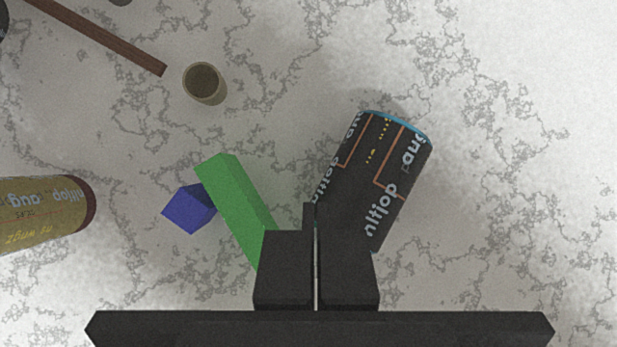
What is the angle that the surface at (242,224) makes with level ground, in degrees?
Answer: 0 degrees
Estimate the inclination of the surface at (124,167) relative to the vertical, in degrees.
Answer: 90 degrees
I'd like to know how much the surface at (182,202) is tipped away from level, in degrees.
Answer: 0 degrees
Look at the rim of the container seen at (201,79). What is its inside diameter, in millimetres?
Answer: 30 millimeters
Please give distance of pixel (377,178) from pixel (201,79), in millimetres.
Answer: 192 millimeters
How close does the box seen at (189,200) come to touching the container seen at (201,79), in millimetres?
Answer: 75 millimeters
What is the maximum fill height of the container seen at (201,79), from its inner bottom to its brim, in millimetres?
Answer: 27 millimeters
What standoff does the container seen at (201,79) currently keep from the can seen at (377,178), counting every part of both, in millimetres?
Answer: 117 millimeters
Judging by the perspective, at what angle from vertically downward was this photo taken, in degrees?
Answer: 3 degrees
